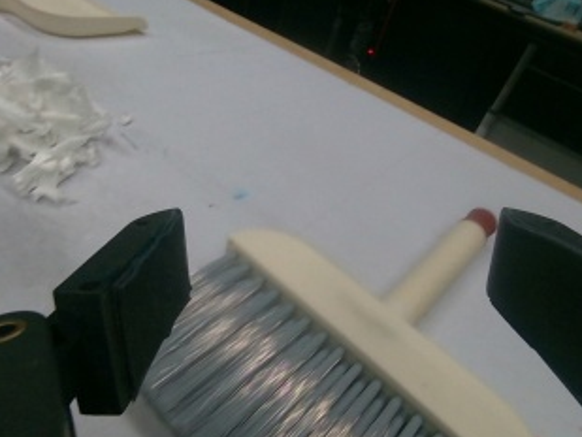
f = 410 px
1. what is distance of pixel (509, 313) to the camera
9.0 centimetres
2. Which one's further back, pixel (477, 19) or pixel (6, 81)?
pixel (477, 19)
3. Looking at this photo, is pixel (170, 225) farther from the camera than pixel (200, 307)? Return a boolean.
false
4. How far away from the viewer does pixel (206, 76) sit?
39.1 centimetres
